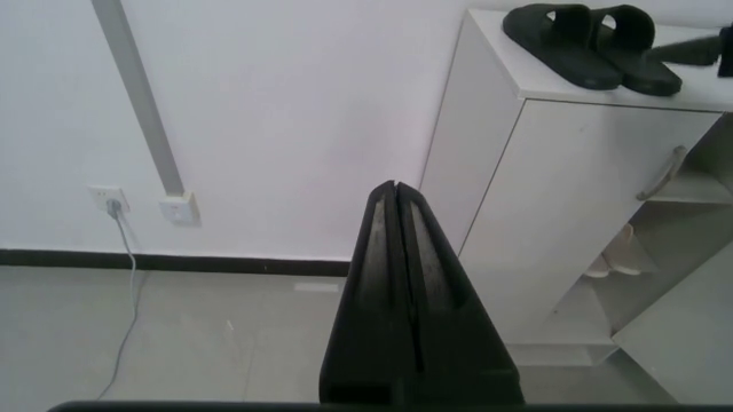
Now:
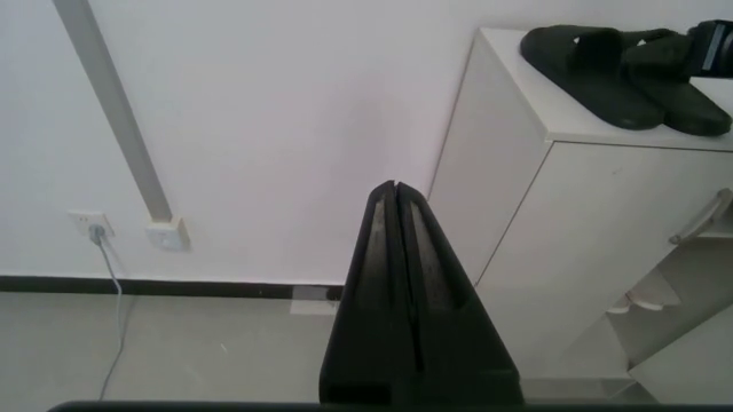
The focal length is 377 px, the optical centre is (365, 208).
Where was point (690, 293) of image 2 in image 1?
[666, 259]
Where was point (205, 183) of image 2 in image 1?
[216, 158]
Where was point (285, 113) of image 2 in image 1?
[291, 90]
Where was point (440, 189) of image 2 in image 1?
[434, 162]
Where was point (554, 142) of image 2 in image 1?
[526, 100]
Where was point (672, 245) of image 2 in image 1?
[639, 202]
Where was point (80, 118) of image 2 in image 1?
[103, 95]
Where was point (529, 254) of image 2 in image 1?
[510, 208]
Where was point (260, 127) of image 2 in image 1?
[268, 104]
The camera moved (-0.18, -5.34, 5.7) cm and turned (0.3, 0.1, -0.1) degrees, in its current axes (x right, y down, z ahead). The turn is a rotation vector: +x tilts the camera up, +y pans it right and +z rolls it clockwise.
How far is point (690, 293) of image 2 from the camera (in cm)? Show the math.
Same point in image 1: (666, 259)
Lens distortion: small
With the camera's turn undone = (666, 259) rotated by (-0.3, -0.1, 0.1) degrees = (665, 261)
Disparity in y = 261 − 293 = -32 px
Pixels from centre = 261 − 208 = 53 px
Depth = (focal length × move down − pixels from centre × move ahead) / disparity = (377 × (-5.34) − 53 × 5.7) / (-32) = (-2013.18 − 302.1) / (-32) = -2315.28 / (-32) = 72.4 cm
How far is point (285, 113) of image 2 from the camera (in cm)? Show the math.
Same point in image 1: (291, 90)
Lens distortion: small
With the camera's turn undone = (291, 90) rotated by (-0.3, -0.1, 0.1) degrees = (291, 92)
Disparity in y = 92 − 113 = -21 px
Pixels from centre = 92 − 208 = -116 px
Depth = (focal length × move down − pixels from centre × move ahead) / disparity = (377 × (-5.34) − (-116) × 5.7) / (-21) = (-2013.18 − (-661.2)) / (-21) = -1351.98 / (-21) = 64.4 cm
